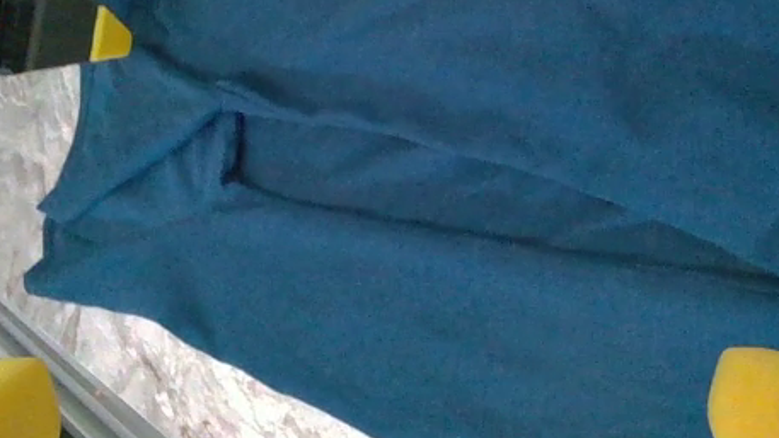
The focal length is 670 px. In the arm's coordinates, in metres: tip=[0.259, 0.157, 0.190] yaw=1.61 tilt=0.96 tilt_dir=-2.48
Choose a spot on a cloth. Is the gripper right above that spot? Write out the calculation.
Cloth: at (483, 210)
Where the gripper would land: (713, 345)
Error right in the picture ≈ -0.084 m
Error up in the picture ≈ 0.055 m
Picture right, in the arm's axes = (cos(yaw), sin(yaw)) = (cos(1.61), sin(1.61)) = (-0.039, 0.999)
Picture up, in the arm's axes = (-sin(yaw), cos(yaw)) = (-0.999, -0.039)
Move = error right × picture right + error up × picture up = -0.084 × (-0.039, 0.999) + 0.055 × (-0.999, -0.039) = (-0.052, -0.086) m
Goal = tip + move = (0.259, 0.157) + (-0.052, -0.086) = (0.207, 0.071) m
Length of the move = √((-0.052)² + (-0.086)²) = 0.100 m
Lined up (within 0.02 m)? 0.100 ≥ 0.02, so no
